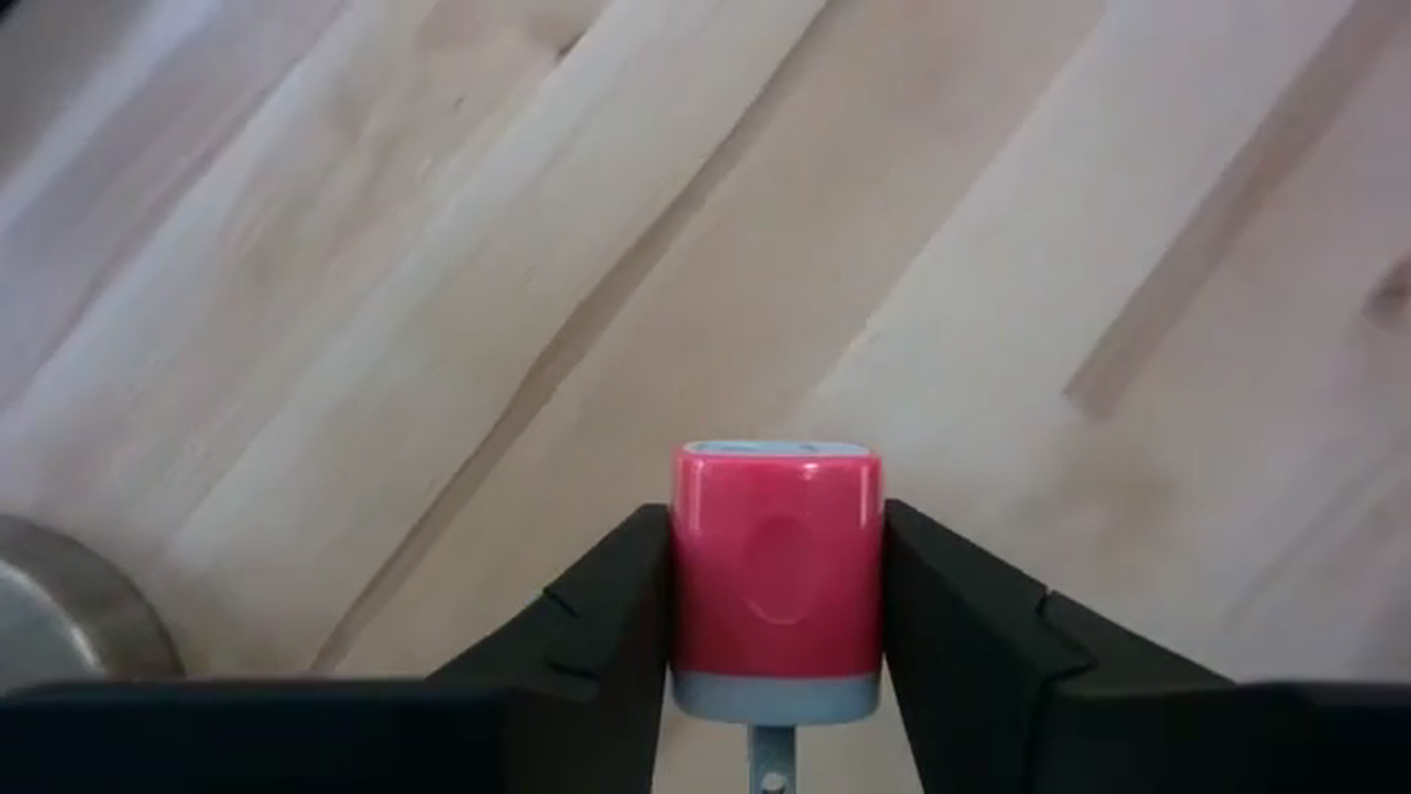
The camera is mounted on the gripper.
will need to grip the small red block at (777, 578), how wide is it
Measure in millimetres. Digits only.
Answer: 25
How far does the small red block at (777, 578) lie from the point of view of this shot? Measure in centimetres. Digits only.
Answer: 8.7
